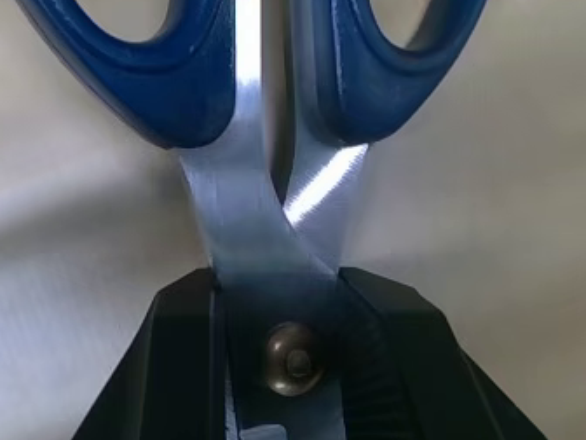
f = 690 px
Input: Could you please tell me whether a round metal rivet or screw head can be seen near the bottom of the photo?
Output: Yes, it can.
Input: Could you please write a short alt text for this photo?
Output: A pair of scissors with blue handles is between dark gripper jaws over a shiny surface.
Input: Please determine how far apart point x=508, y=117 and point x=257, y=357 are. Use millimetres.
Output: From point x=508, y=117 to point x=257, y=357 it is 57 millimetres.
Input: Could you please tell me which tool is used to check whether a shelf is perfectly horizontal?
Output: A spirit level
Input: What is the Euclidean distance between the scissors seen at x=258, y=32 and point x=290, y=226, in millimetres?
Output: In the real scene, the scissors seen at x=258, y=32 and point x=290, y=226 are separated by 27 millimetres, point to point.
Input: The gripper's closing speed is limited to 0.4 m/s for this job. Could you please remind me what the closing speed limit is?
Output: The closing speed is limited to 0.4 m/s.
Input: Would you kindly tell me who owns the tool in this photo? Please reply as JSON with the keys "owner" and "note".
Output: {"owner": null, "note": "I can't tell who owns it from the photo."}
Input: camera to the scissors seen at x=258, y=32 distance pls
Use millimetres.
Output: The scissors seen at x=258, y=32 lies at roughly 93 millimetres from the camera.
